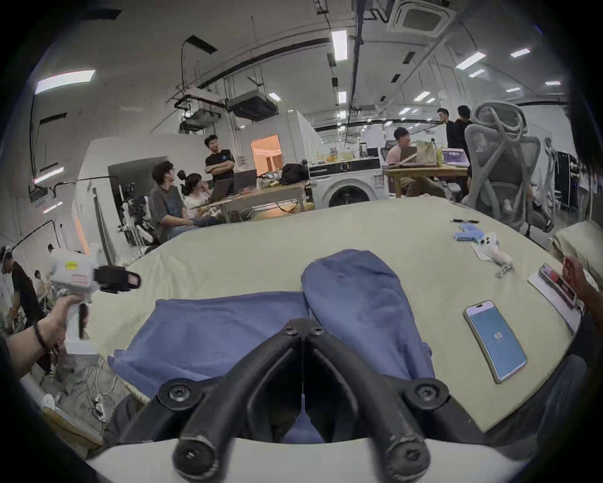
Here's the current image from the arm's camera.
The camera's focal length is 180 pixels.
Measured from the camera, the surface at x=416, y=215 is 66.1 centimetres away.
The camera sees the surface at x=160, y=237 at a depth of 143.3 centimetres.
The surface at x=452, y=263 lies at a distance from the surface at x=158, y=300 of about 79.9 centimetres.
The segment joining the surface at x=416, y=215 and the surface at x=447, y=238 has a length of 25.8 centimetres.
